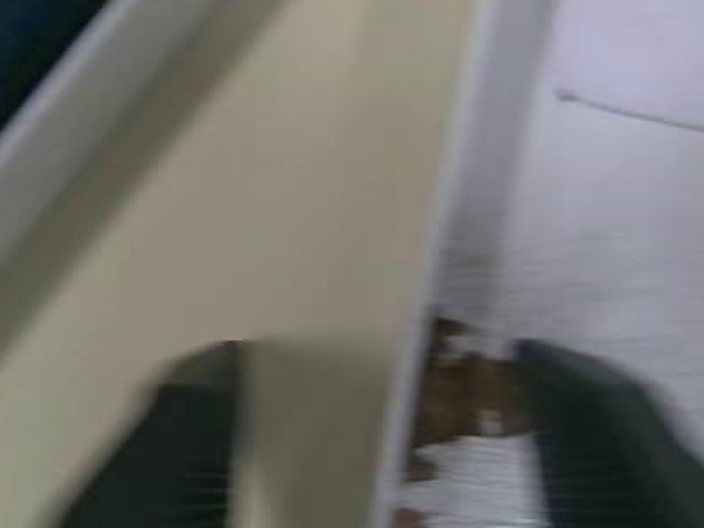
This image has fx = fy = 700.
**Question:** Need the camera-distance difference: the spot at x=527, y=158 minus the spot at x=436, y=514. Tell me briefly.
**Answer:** Close to 2.1 centimetres.

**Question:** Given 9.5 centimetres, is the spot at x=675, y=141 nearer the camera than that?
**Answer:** Nope.

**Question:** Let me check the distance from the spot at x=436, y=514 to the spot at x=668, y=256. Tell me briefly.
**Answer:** Looks like 6.3 centimetres.

